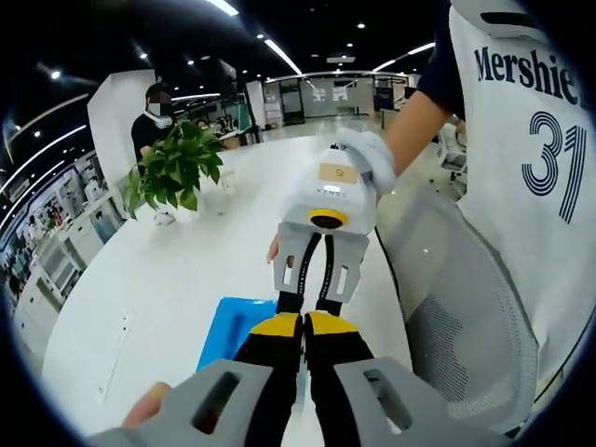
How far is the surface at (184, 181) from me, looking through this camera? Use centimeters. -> 50.4 centimeters
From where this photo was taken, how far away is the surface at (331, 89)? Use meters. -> 4.945 meters
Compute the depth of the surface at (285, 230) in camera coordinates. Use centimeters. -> 17.9 centimeters
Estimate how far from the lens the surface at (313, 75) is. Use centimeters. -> 475.0 centimeters
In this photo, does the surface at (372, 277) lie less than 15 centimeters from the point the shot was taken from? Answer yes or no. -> no
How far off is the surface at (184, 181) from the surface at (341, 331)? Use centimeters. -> 58.7 centimeters
